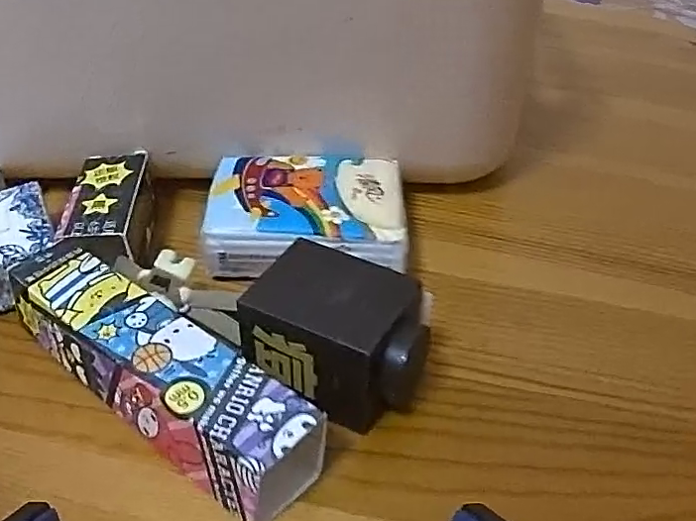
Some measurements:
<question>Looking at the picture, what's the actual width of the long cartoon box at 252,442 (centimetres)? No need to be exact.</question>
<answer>Around 3cm across.</answer>
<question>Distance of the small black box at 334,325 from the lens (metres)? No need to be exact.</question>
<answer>Maybe 0.19m.</answer>
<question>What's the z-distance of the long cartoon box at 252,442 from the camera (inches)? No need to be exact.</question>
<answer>Close to 7in.</answer>
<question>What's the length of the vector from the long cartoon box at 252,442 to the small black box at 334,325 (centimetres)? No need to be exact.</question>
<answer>My estimate is 4cm.</answer>
